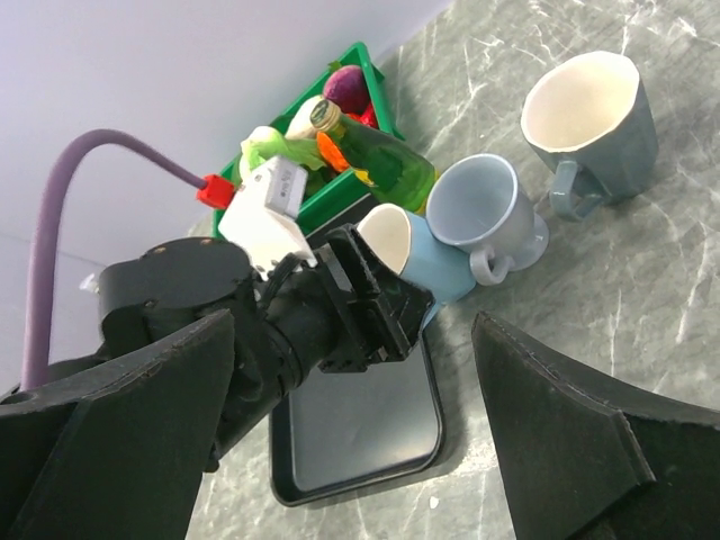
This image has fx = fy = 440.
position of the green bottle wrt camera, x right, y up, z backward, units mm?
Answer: (34, 91, -458)
